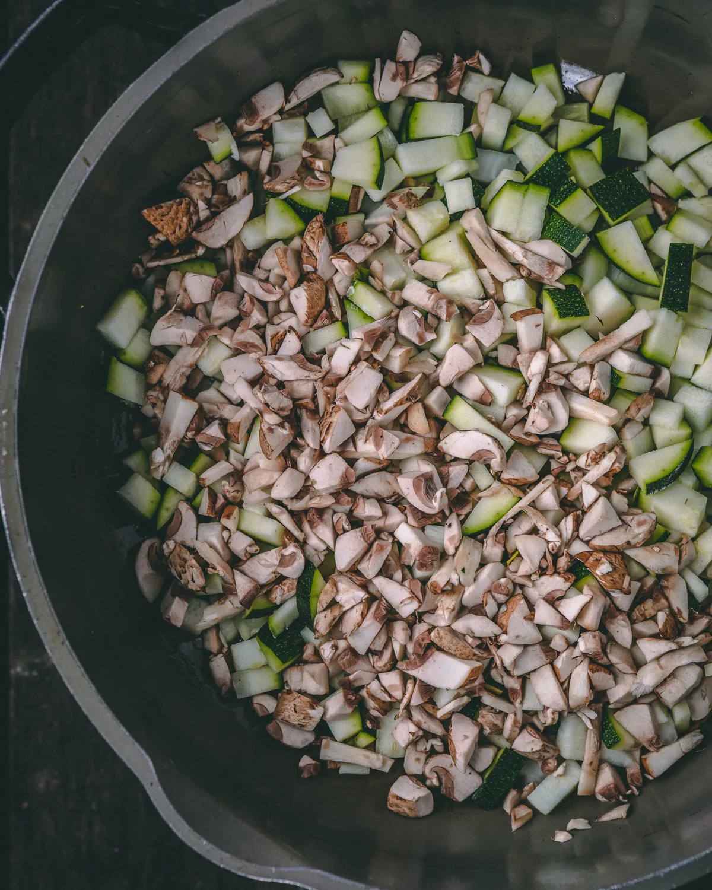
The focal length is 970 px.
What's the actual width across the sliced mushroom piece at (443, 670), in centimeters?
Roughly 1.0 cm.
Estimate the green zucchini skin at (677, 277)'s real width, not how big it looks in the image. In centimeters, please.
The green zucchini skin at (677, 277): about 0.8 cm.
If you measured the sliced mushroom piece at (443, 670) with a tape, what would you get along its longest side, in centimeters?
About 2.4 cm.
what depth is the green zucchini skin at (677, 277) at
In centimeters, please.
It's roughly 27.9 cm from the lens.
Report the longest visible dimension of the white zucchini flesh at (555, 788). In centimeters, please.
That's around 1.8 cm.
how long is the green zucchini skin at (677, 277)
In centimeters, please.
2.0 cm end to end.
